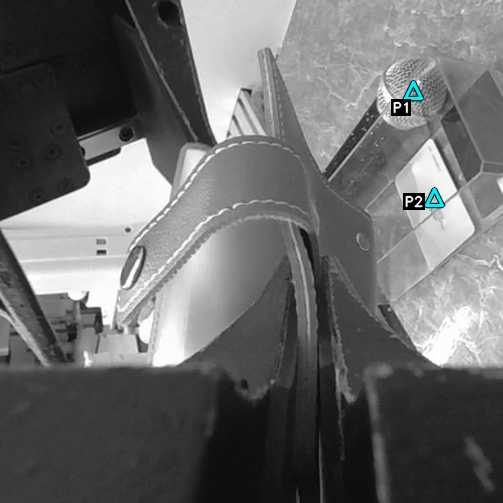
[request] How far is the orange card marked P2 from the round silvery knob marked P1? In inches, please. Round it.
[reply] 3 in.
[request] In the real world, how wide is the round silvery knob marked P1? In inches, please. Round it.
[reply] 2 in.
